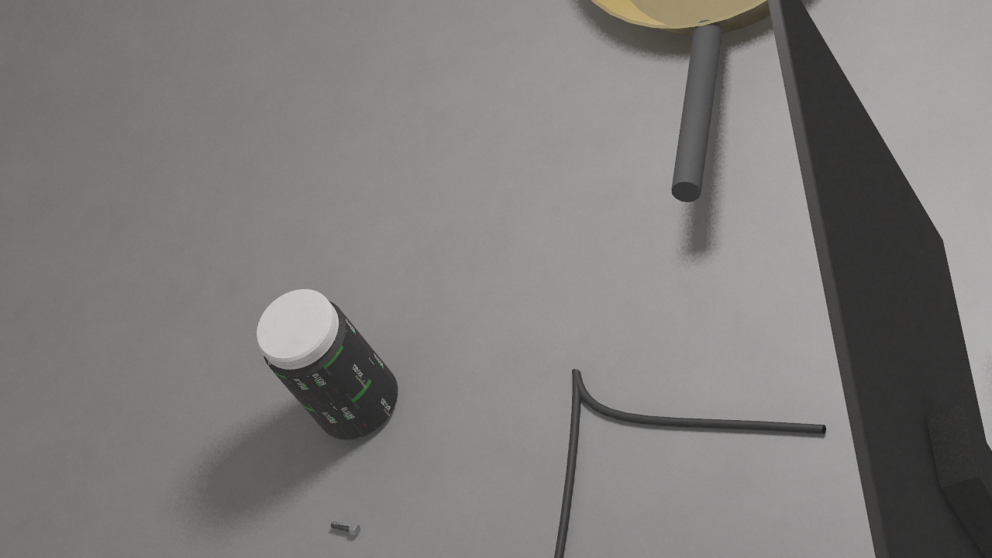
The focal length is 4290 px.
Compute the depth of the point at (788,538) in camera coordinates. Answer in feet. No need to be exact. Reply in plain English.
Along the camera's viewing axis, the point at (788,538) is 10 feet out.
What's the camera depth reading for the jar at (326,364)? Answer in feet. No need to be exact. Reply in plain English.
In camera coordinates, the jar at (326,364) has a depth of 10 feet.
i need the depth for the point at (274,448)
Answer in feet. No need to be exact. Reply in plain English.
Relative to the camera, the point at (274,448) sits at a depth of 11 feet.
